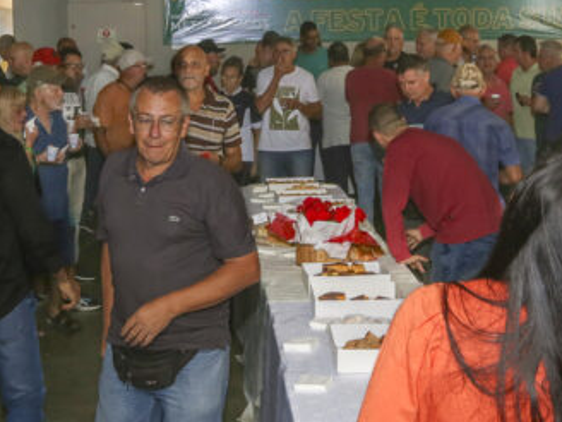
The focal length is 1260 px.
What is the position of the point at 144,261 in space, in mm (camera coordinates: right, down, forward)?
(-421, 157, 3905)

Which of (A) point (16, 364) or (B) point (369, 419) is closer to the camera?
(B) point (369, 419)

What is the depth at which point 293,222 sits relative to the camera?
20.8 ft

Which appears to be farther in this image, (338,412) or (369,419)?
(338,412)

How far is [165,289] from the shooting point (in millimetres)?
3890

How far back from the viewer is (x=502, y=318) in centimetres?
205

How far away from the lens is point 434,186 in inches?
226

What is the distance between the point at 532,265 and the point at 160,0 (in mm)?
14595

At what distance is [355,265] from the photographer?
197 inches

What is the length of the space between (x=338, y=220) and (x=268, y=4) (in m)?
10.9

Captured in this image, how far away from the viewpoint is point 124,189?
395 centimetres

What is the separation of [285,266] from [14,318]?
1.60 metres

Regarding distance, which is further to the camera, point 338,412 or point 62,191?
point 62,191

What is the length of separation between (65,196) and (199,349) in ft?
15.1

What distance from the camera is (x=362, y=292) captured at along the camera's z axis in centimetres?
462

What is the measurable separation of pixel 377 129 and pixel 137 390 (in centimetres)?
255

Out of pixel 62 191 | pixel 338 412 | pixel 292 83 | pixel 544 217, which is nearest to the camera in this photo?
pixel 544 217

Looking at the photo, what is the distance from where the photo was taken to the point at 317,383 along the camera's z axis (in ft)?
12.1

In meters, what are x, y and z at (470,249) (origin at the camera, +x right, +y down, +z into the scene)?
(0.87, 0.18, 5.79)

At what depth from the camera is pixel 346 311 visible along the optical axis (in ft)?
14.5

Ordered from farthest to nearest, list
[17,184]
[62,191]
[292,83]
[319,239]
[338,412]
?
1. [292,83]
2. [62,191]
3. [319,239]
4. [17,184]
5. [338,412]

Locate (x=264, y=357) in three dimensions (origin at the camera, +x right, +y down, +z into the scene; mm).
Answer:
(-68, 616, 5299)

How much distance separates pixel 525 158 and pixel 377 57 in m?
2.43
